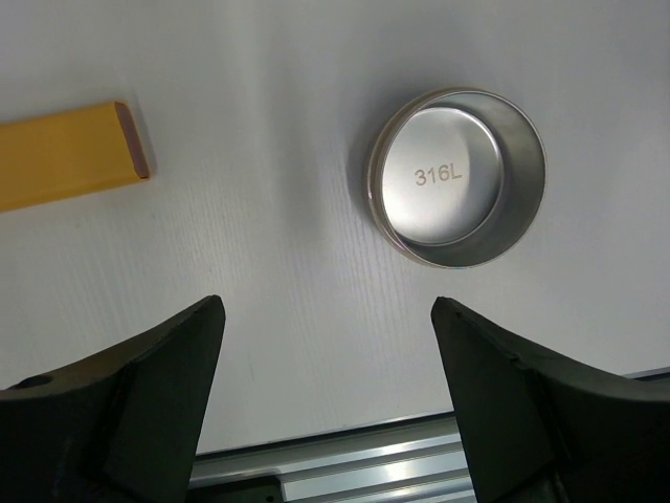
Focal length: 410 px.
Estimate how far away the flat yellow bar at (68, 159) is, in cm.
24.3
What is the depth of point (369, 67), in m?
0.280
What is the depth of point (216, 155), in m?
0.282
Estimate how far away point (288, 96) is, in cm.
27.9
